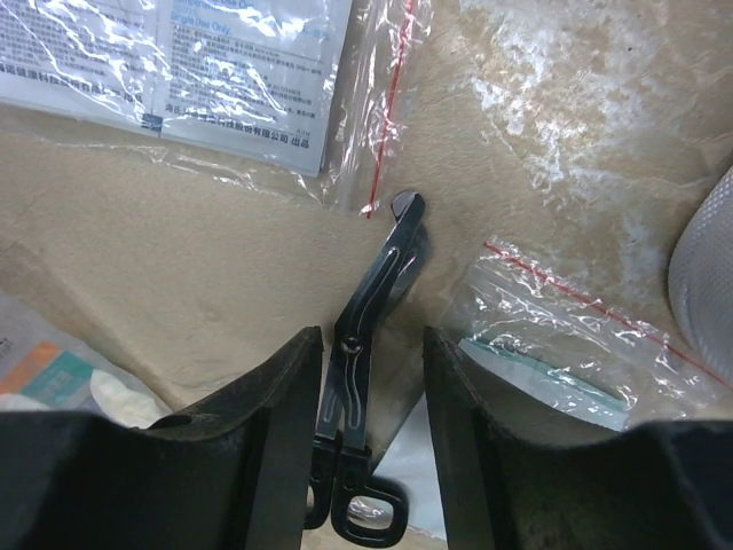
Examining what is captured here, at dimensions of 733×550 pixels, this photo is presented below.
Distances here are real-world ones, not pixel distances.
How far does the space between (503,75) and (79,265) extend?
0.15 m

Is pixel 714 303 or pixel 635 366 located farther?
pixel 635 366

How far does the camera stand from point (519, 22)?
118 millimetres

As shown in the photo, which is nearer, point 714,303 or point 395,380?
point 714,303

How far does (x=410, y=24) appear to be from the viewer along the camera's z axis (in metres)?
0.12

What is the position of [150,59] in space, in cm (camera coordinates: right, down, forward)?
(-6.1, -6.1, 12.1)

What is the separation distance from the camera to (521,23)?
11.8 centimetres

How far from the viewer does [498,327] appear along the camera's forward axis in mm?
151

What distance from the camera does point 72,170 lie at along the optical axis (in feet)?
0.47

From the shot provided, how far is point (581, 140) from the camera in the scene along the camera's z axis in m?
0.13

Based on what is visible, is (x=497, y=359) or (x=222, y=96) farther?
(x=497, y=359)

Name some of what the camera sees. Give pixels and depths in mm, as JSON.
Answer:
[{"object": "red seal strip", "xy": [590, 303], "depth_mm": 145}]

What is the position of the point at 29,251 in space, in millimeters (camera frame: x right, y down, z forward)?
(-122, -11, 157)

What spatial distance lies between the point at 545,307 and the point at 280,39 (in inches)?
4.41

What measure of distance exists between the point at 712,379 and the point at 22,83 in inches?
9.09

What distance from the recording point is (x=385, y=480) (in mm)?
176

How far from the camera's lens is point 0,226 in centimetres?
15.4

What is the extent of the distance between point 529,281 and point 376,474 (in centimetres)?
9.5
